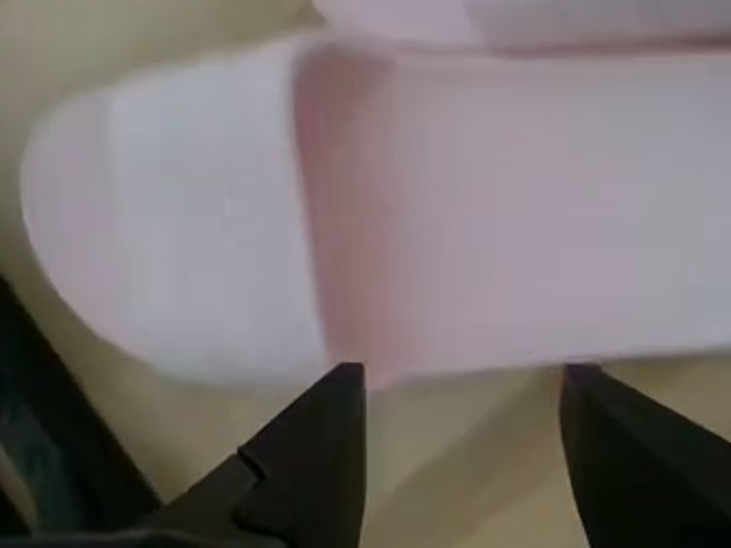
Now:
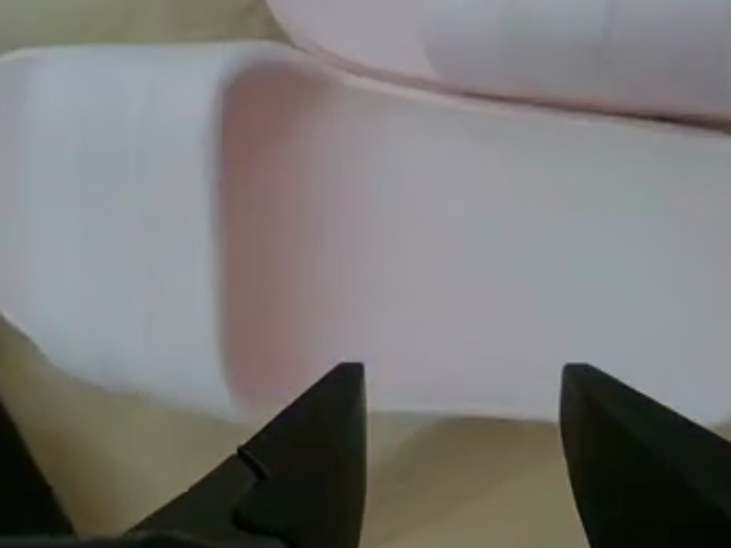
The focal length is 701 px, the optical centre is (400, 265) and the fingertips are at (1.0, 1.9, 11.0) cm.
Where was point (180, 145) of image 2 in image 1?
[258, 141]
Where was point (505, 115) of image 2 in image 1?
[558, 66]
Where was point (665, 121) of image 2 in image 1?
[715, 45]
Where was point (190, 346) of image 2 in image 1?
[293, 329]
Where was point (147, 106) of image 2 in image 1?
[222, 111]
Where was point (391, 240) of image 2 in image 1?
[463, 206]
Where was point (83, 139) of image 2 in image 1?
[164, 146]
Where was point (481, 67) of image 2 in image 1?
[527, 24]
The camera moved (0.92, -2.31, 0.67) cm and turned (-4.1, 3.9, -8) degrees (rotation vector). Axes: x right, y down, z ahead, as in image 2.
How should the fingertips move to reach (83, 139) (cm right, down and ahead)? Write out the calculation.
In image 1: (164, 146)
Lens distortion: small
With the camera's turn undone = (164, 146) rotated by (4.1, -3.9, 8) degrees = (129, 53)
Disparity in y = 53 - 139 = -86 px
Pixels from centre = 53 - 265 = -212 px
Depth = (focal length · move down - pixels from centre · move ahead) / disparity = (701 · (-2.31) - (-212) · 0.67) / (-86) = (-1619.31 - (-142.04)) / (-86) = -1477.27 / (-86) = 17.2 cm
Right of the camera = (x - centre x) · depth / focal length = (83 - 400) · 17.2 / 701 = -7.8 cm
Down from the camera = (y - centre y) · depth / focal length = (139 - 265) · 17.2 / 701 = -3.1 cm
Offset = (right, down, depth) - fingertips = (-7.8, -3.1, 17.2) - (1.0, 1.9, 11.0) = (-8.8, -5.0, 6.2) cm
If I closed now, would that point be between the fingertips? no
